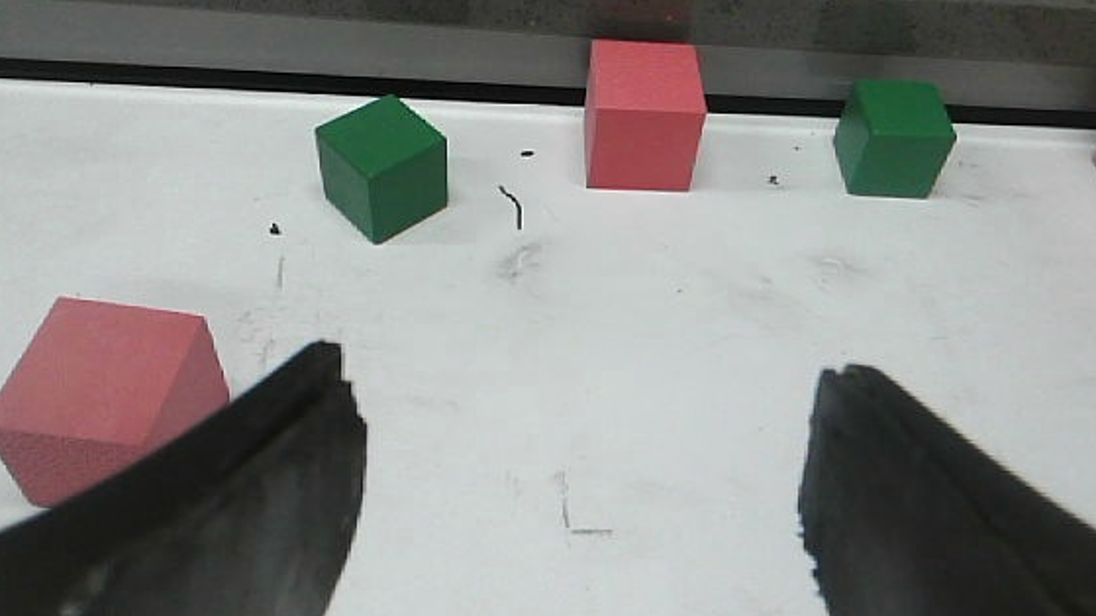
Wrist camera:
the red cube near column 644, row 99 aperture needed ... 6.3 centimetres.
